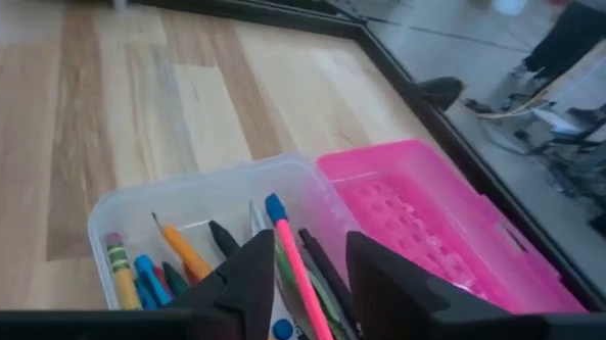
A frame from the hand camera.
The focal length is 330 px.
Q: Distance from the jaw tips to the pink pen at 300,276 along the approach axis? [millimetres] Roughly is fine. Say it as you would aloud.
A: fifty-five millimetres
